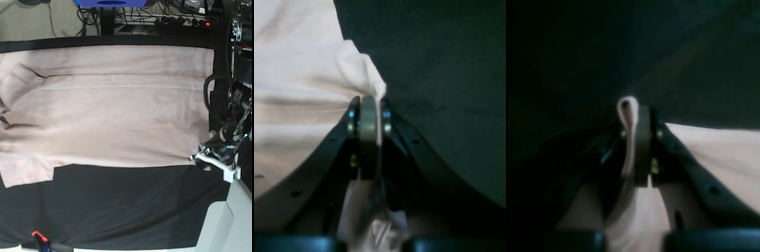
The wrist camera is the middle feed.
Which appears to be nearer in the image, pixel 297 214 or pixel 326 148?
pixel 297 214

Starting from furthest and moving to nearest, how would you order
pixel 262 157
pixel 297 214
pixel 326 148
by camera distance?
1. pixel 262 157
2. pixel 326 148
3. pixel 297 214

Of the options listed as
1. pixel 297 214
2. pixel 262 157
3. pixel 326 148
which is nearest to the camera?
pixel 297 214

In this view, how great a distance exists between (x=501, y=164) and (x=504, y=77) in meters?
0.089

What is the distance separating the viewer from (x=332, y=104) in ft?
0.514

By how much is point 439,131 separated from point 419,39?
0.094m

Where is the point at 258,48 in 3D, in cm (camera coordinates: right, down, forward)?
(-10.6, -6.8, 16.4)

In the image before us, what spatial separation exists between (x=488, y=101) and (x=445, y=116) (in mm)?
48

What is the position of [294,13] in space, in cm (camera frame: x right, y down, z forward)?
(-7.7, -10.1, 16.9)

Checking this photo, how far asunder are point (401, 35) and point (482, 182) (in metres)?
0.168

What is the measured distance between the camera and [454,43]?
19.7 cm

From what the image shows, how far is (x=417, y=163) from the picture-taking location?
7.0 cm

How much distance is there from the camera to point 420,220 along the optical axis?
0.069m

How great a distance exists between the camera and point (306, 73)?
0.158m

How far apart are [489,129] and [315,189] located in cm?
19.2

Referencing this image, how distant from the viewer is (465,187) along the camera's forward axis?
6.1 centimetres

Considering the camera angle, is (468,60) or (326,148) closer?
(326,148)

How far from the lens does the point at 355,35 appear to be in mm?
188

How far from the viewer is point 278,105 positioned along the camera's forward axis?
0.156 metres

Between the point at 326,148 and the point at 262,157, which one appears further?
the point at 262,157

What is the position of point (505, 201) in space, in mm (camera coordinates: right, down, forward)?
(125, 76, 196)

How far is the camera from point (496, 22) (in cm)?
20.1

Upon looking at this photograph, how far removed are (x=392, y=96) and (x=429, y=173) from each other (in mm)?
132
